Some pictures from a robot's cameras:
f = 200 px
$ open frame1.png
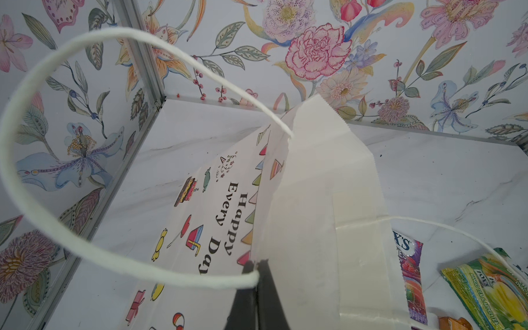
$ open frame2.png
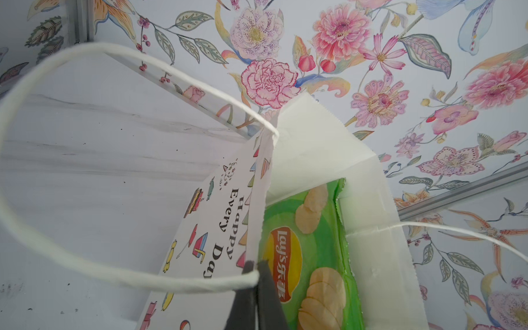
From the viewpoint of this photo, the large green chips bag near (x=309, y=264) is one hundred seventy-eight millimetres away.
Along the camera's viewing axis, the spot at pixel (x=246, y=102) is five hundred seventy-three millimetres out.
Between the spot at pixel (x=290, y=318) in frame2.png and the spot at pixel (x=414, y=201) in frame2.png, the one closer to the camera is the spot at pixel (x=290, y=318) in frame2.png.
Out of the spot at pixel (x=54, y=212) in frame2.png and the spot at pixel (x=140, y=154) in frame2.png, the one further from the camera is the spot at pixel (x=140, y=154) in frame2.png.
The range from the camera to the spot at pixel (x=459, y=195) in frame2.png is seven hundred twenty-nine millimetres.
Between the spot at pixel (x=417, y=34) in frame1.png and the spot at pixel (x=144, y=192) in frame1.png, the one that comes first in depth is the spot at pixel (x=144, y=192) in frame1.png.
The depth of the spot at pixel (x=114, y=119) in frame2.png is three hundred ninety-three millimetres.
